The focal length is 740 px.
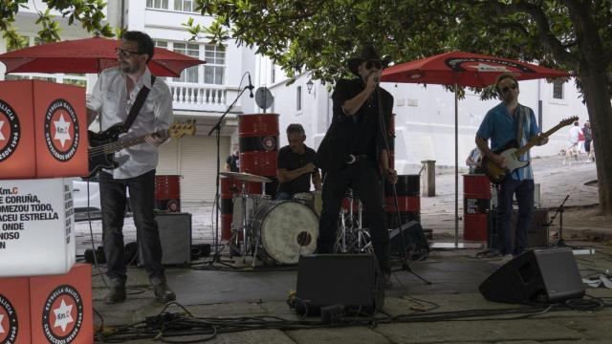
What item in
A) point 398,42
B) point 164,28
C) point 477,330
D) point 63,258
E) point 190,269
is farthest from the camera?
point 164,28

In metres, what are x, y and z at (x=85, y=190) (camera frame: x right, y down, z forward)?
(-5.51, 0.47, 18.38)

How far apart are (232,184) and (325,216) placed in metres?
5.38

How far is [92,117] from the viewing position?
5.54 m

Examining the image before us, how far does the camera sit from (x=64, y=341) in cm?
343

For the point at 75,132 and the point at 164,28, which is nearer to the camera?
the point at 75,132

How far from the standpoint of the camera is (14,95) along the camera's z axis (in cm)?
331

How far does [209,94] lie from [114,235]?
88.4ft

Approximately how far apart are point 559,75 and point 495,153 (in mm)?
2282

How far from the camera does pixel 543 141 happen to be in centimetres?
792

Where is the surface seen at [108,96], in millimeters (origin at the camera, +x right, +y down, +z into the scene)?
(-1496, -576, 5574)

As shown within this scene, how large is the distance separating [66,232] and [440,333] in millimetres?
2346

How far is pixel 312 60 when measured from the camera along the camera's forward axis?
50.9ft

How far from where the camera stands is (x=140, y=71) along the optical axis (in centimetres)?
563

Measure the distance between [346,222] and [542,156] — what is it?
27.6 meters

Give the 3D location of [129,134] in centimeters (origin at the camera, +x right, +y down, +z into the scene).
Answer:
(-133, -28, 554)

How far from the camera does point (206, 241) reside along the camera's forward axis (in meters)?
12.1

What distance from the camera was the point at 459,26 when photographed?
13516 millimetres

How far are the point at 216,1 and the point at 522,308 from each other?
971cm

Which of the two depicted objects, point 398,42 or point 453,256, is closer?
point 453,256

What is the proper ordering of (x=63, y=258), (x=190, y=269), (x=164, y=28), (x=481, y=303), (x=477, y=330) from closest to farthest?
(x=63, y=258) < (x=477, y=330) < (x=481, y=303) < (x=190, y=269) < (x=164, y=28)

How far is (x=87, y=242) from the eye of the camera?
12.3 metres
